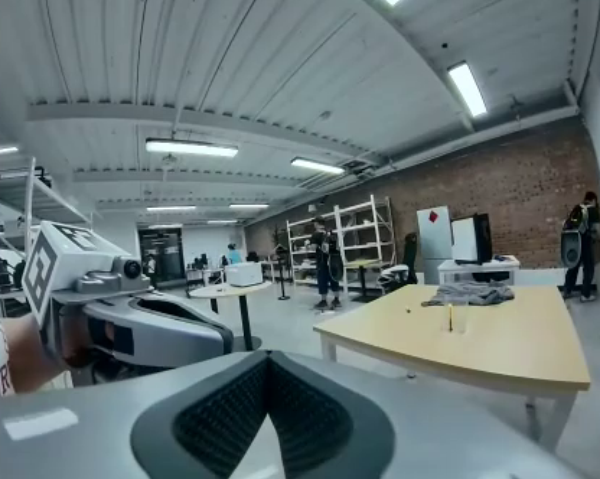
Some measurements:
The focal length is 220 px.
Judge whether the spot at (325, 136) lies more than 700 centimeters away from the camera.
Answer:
nope
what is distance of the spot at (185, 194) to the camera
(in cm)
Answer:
About 493.7 centimeters.
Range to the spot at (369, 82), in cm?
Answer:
Maybe 229.3 centimeters.
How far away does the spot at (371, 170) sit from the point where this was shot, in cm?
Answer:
Somewhere near 473.7 centimeters.
